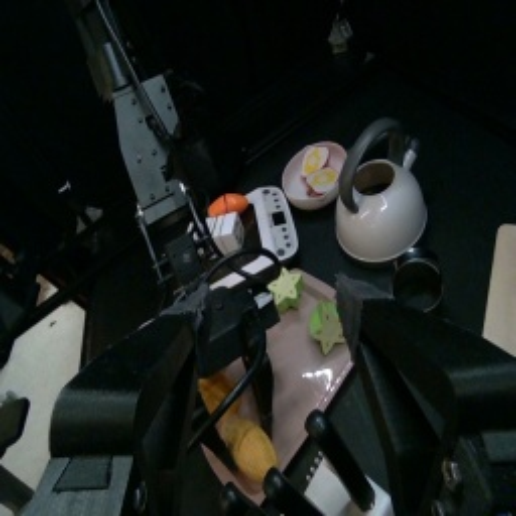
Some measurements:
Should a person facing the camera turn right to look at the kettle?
no
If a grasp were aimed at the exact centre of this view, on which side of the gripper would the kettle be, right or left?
right
